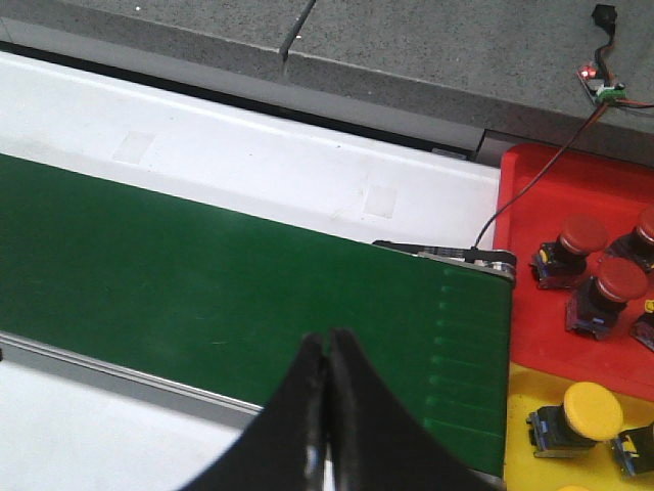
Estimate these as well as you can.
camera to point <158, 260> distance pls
approx. 39.5 centimetres
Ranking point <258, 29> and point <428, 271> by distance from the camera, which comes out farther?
point <258, 29>
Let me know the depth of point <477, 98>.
approx. 49.3 centimetres
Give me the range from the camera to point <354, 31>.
approx. 54.3 centimetres
